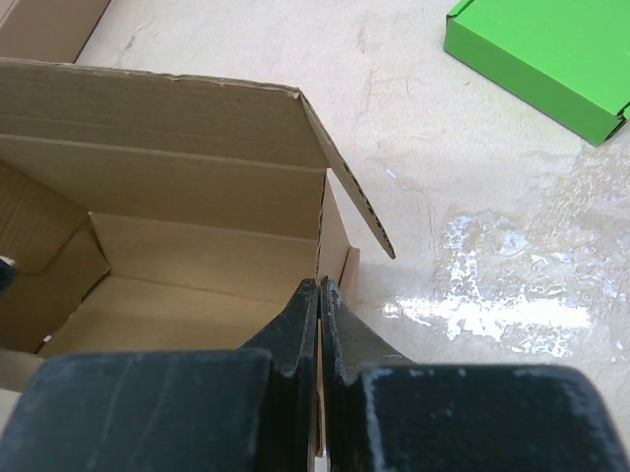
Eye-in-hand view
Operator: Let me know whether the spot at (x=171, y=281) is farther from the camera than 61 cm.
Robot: No.
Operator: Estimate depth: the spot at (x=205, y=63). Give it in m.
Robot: 0.330 m.
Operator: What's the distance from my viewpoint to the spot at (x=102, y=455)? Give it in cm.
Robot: 2.9 cm.
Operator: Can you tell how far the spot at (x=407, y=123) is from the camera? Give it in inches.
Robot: 10.5 in.
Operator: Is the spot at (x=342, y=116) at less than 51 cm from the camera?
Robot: Yes.
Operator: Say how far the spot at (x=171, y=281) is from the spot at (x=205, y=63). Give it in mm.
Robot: 195 mm.
